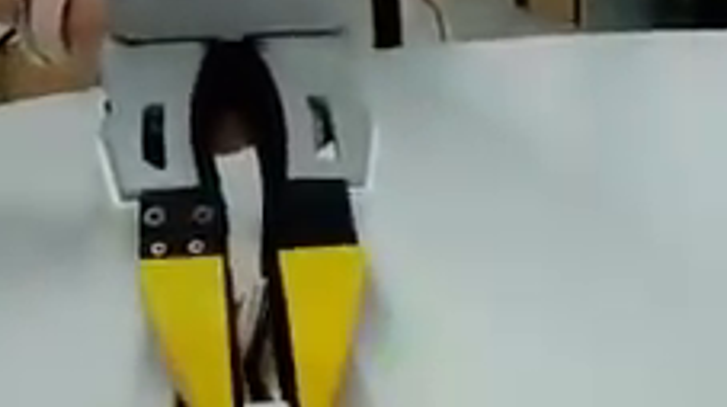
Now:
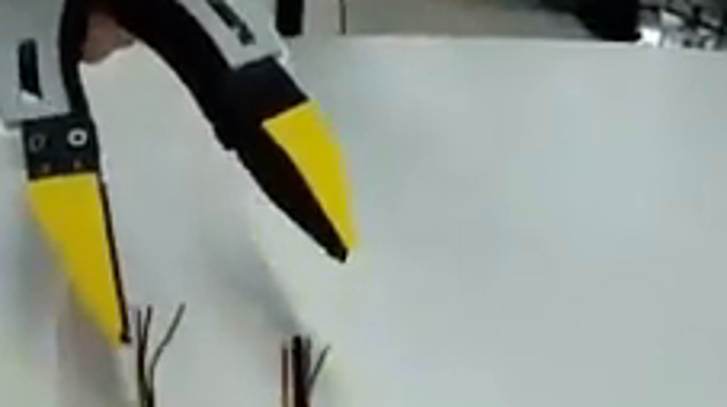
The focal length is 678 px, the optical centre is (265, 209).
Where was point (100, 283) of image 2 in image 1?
moved
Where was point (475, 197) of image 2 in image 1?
[591, 184]
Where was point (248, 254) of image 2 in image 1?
hidden
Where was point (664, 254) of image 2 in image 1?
out of view
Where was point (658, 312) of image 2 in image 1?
out of view
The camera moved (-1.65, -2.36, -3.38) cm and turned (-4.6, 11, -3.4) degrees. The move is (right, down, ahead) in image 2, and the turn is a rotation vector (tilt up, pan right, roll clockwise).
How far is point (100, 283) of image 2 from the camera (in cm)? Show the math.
Same point in image 1: it moved, so can't triangulate
Depth by eye ≈ 18.6 cm
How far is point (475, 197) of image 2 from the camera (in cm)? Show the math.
Same point in image 1: (591, 184)
Lens distortion: too large to triangulate
Depth by eye ≈ 36.8 cm
